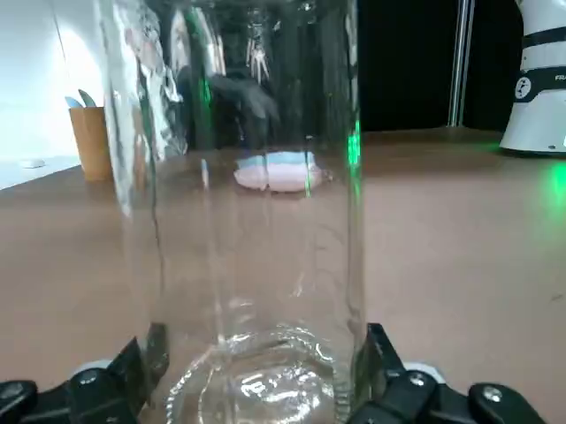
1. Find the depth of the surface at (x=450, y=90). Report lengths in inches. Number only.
49.1
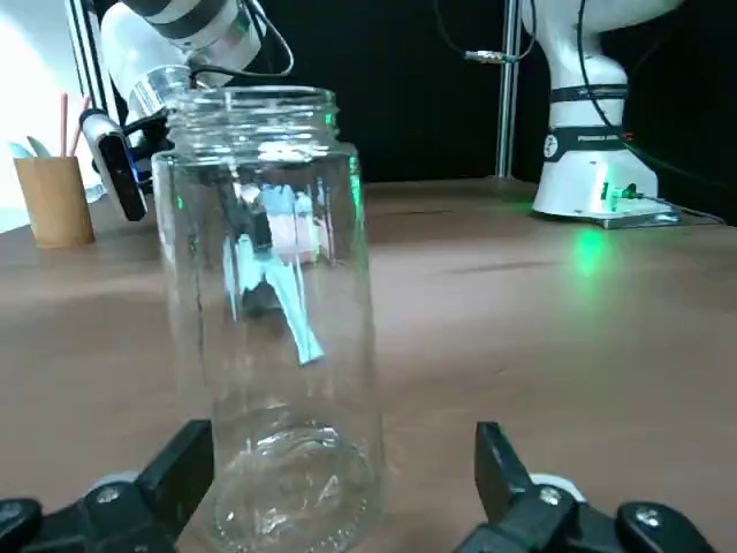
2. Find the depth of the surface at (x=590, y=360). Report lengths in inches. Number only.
12.1
